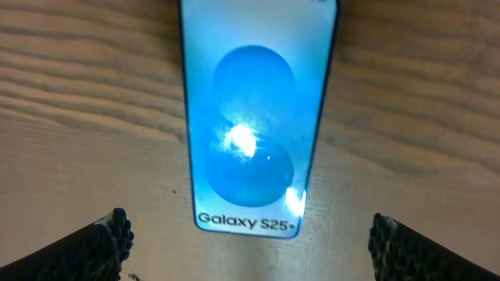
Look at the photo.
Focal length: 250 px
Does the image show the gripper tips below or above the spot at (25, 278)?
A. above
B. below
A
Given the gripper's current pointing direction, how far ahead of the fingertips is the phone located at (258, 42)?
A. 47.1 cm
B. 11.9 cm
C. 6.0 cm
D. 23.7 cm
C
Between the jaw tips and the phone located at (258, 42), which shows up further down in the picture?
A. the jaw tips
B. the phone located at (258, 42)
A
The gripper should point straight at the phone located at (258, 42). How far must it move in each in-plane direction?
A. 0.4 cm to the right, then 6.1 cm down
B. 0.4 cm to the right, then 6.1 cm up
B
